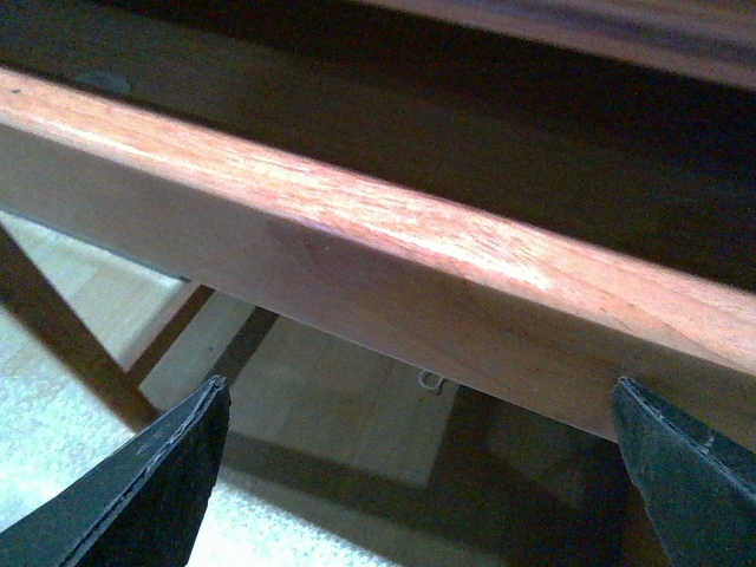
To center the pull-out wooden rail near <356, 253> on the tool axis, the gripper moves 0.013 m to the left and 0.024 m up.
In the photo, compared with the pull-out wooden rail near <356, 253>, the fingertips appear lower.
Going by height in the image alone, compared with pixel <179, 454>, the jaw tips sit higher.
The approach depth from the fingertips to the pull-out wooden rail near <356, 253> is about 0.020 m.
